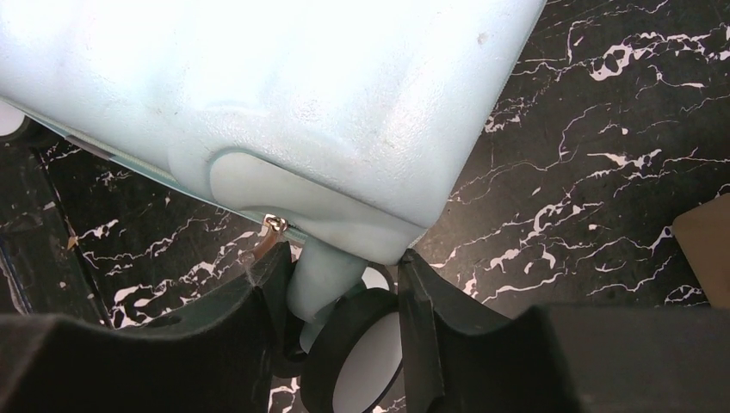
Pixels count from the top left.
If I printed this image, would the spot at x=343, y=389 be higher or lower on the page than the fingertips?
lower
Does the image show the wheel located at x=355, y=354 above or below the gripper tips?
below
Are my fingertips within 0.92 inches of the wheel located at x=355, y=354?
no
